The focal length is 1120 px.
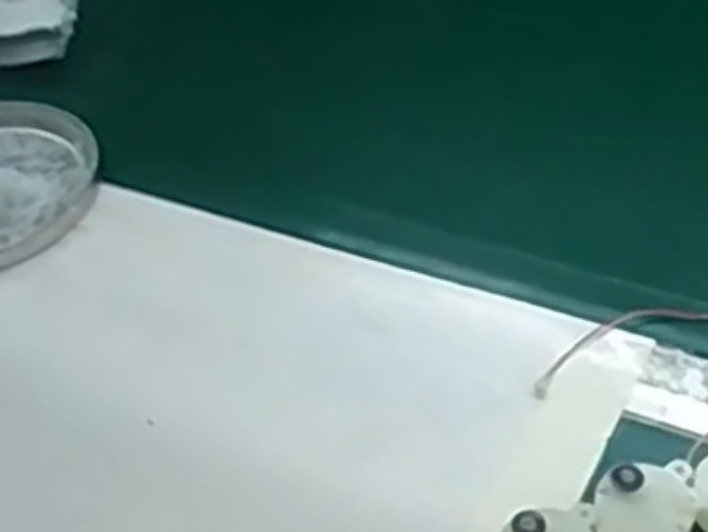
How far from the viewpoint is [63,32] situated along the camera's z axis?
2.080ft

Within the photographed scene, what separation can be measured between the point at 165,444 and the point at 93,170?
181 millimetres

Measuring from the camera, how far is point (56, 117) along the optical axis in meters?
0.604

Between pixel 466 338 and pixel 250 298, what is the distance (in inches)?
3.80

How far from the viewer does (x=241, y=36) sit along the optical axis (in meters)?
0.830

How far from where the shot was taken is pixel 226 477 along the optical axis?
0.421 m

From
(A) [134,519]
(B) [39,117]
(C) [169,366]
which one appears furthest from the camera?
(B) [39,117]

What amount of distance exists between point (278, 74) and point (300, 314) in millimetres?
408

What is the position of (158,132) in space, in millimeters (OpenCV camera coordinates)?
(-146, -99, 840)

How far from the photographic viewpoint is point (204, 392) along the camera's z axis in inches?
17.84

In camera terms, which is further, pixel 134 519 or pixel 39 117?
pixel 39 117

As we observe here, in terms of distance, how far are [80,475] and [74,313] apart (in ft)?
0.304

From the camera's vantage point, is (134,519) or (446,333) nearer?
(134,519)

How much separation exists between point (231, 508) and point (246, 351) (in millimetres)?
78

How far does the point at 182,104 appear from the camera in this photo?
85.4 cm

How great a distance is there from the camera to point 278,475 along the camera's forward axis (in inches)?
16.48

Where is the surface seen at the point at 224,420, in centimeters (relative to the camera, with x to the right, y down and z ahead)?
(-5.2, 6.2, 44.2)

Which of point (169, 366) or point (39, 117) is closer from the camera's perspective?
point (169, 366)

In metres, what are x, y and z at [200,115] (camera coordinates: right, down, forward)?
(-0.117, -0.114, 0.864)

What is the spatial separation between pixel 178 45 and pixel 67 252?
32.9 centimetres

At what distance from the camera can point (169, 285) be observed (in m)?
0.496

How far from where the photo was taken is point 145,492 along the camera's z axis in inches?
16.42

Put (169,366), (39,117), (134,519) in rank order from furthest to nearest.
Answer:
(39,117), (169,366), (134,519)
